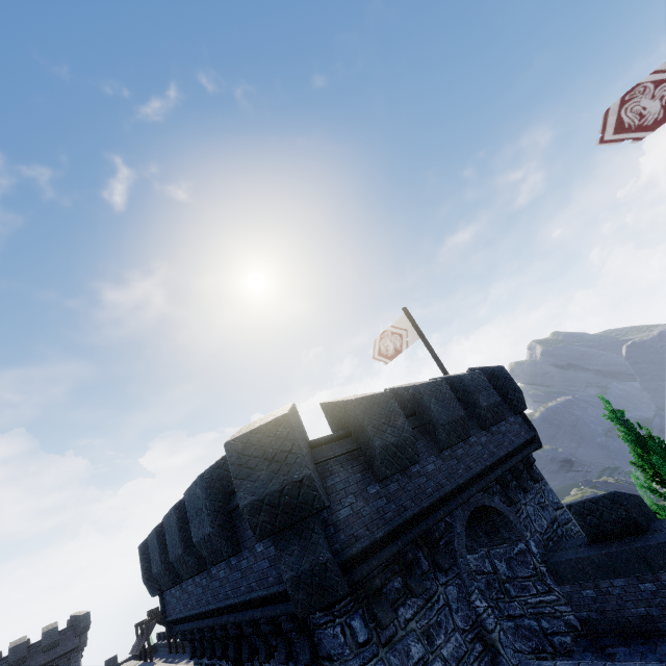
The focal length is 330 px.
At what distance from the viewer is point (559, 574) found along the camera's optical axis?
873 centimetres

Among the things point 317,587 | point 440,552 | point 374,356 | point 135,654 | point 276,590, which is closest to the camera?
point 317,587

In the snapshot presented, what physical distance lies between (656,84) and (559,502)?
1262cm

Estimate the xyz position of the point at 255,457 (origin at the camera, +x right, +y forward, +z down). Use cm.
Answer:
(-143, 614, 229)

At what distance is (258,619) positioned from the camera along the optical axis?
6.85m

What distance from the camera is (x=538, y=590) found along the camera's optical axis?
9.08 metres

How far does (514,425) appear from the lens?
39.0 feet

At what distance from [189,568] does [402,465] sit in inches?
247

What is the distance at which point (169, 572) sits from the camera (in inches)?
401

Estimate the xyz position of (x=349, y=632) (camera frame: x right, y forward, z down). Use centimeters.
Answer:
(28, 574, 516)

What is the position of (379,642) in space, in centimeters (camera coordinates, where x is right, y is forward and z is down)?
(81, 583, 542)

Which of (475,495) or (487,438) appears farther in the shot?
(487,438)

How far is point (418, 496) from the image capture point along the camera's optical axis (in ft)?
25.0

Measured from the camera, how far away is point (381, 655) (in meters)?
5.73

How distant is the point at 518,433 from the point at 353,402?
7.53 m

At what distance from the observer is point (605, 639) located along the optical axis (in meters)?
7.99

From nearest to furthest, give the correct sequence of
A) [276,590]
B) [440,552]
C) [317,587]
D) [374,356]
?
[317,587] → [276,590] → [440,552] → [374,356]

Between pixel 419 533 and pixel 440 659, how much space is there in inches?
79.7

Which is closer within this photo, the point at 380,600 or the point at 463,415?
the point at 380,600

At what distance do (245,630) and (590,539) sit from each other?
29.2 feet

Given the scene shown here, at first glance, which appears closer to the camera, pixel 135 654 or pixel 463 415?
pixel 463 415

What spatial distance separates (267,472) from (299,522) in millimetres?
1020

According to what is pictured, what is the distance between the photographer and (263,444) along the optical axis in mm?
6211
